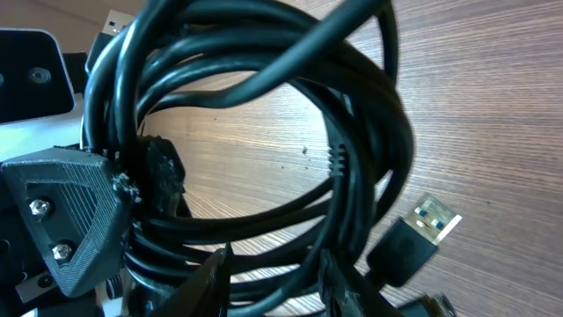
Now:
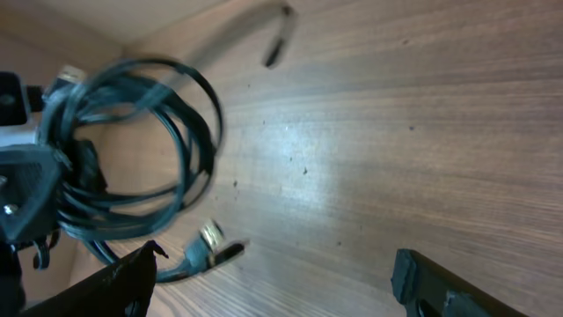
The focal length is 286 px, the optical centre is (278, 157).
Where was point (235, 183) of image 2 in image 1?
[304, 150]
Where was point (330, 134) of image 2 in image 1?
[434, 82]
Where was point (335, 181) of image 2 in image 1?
[444, 144]
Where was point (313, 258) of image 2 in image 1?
hidden
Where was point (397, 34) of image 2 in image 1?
out of view
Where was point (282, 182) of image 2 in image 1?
hidden
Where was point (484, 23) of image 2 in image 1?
out of view
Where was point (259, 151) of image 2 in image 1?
hidden
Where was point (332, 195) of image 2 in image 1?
[439, 161]
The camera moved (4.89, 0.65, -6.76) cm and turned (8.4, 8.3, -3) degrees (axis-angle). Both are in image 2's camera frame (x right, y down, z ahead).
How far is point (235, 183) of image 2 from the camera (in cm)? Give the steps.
Same point in image 1: (304, 150)
Lens distortion: small
Without the rotation = (304, 150) rotated by (-8.4, -8.3, 3) degrees = (262, 192)
Disparity in x = 262 − 235 = 27 px
Pixels from centre = 262 − 278 = -16 px
Depth = (focal length × move right − pixels from centre × move ahead) / disparity = (286 × 4.89 − (-16) × (-6.76)) / 27 = (1398.54 − 108.16) / 27 = 1290.38 / 27 = 47.8 cm
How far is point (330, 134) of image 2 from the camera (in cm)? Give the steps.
Same point in image 1: (434, 82)
Lens distortion: small
Without the rotation = (434, 82) rotated by (-8.4, -8.3, 3) degrees = (383, 135)
Disparity in x = 383 − 330 = 53 px
Pixels from centre = 383 − 278 = 105 px
Depth = (focal length × move right − pixels from centre × move ahead) / disparity = (286 × 4.89 − 105 × (-6.76)) / 53 = (1398.54 − (-709.8)) / 53 = 2108.34 / 53 = 39.8 cm
